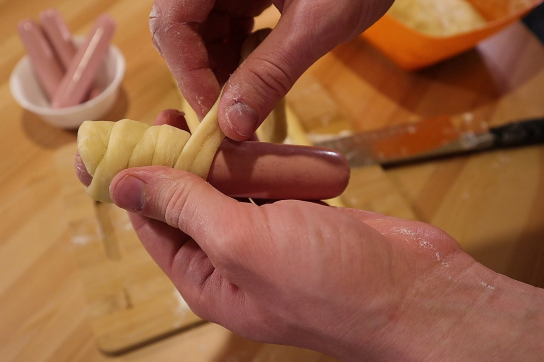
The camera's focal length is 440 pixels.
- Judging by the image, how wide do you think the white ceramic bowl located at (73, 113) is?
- ~3.4 in
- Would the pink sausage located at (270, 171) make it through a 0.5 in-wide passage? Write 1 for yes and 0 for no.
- 0
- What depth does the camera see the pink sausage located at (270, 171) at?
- ~8.8 in
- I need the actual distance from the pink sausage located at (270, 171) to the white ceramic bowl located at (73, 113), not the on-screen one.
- ~7.8 in
